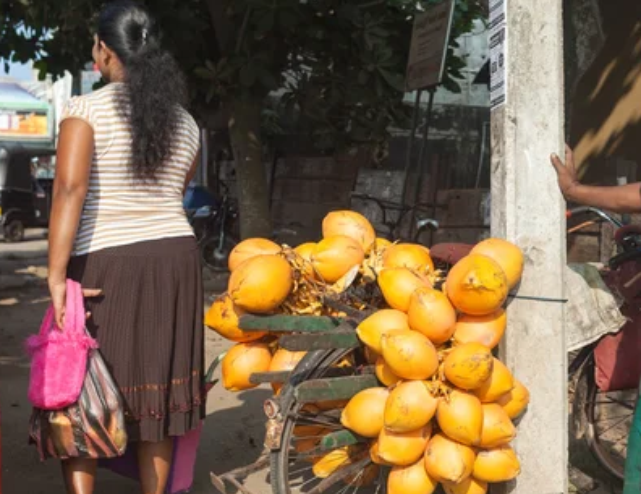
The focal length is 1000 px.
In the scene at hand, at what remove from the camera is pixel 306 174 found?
12660 mm

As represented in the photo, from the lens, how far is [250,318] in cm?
356

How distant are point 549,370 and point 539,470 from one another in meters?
0.35

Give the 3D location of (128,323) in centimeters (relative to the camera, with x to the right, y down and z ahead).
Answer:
(-68, 27, 361)

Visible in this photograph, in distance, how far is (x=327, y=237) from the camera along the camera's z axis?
3738mm

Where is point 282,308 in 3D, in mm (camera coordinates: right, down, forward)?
(-138, 225, 3671)

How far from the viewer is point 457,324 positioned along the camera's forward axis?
333 centimetres

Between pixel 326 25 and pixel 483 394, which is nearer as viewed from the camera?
pixel 483 394

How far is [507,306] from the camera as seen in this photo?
3.42m

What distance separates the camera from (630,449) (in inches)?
130

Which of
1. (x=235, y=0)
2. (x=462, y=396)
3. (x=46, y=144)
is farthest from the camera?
(x=46, y=144)

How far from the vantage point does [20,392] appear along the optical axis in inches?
256

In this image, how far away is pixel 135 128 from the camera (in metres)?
3.58

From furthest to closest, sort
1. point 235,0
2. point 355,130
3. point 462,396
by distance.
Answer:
point 355,130, point 235,0, point 462,396

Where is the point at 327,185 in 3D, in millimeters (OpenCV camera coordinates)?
(91, -743, 12208)

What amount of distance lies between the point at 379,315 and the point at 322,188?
9.02 m

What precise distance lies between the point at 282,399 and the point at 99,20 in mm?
1519

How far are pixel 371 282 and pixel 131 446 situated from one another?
120 centimetres

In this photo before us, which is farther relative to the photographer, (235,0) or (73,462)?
(235,0)

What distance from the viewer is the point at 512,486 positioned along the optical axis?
11.2ft

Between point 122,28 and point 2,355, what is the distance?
4.94 metres

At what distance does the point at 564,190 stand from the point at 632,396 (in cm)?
158

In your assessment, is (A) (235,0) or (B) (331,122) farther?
(B) (331,122)
